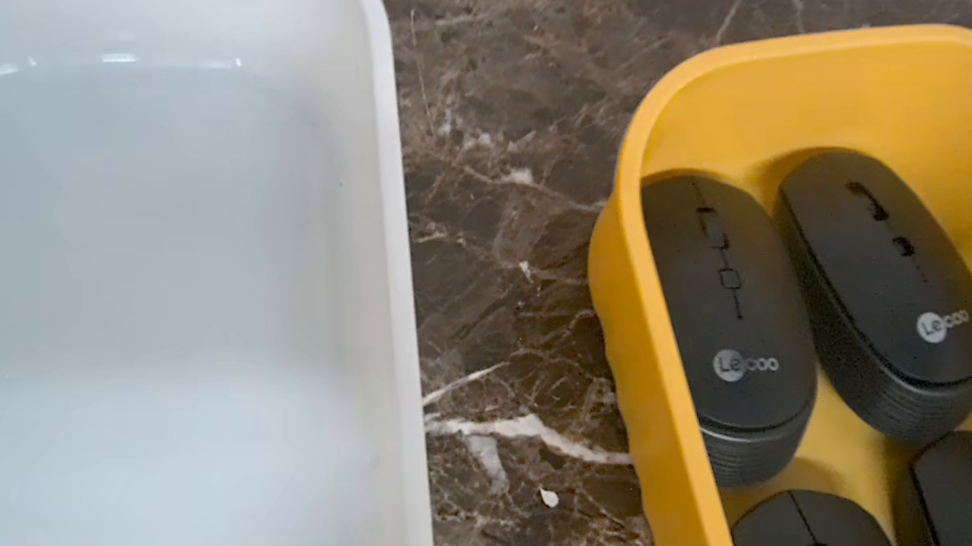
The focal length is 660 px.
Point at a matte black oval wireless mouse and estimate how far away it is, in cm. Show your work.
Position in the image: (734, 297)
Endpoints: (700, 177), (780, 470)
Apparent size = sqrt((780 - 700)**2 + (470 - 177)**2) = 304 px
True size ~ 9.3 cm
Depth = focal length * true size / apparent size = 660 * 9.3 / 304 = 20.2 cm
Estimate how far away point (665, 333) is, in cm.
16.2
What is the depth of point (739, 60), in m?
0.190
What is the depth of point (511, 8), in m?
0.261
